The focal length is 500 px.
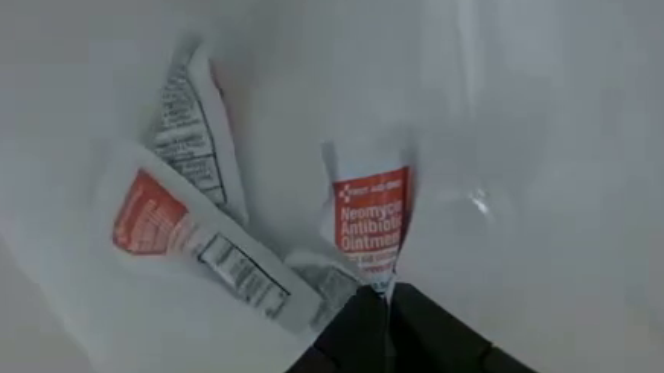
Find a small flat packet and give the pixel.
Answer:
[370, 224]

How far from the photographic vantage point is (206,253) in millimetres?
122

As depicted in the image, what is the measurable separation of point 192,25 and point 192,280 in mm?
63

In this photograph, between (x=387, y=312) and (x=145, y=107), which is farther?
(x=145, y=107)

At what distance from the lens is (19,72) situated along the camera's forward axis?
117 millimetres

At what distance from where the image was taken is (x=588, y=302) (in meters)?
0.140

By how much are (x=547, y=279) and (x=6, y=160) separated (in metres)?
0.148

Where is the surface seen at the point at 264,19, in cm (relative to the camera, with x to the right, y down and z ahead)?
(-1.5, -3.7, 11.1)

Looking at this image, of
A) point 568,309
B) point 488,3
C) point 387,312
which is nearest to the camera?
point 387,312

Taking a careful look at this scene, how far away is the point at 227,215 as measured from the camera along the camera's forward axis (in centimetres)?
12.2

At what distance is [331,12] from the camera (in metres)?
0.109

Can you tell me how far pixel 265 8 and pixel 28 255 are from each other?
0.093 meters

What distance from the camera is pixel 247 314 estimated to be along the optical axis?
0.133 m

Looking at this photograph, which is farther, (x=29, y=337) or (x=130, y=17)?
(x=29, y=337)

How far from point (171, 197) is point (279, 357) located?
0.056 m

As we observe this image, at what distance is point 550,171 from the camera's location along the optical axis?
0.409 ft

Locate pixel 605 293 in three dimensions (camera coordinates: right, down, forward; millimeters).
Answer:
(79, 31, 139)

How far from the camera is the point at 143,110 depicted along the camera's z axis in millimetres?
117
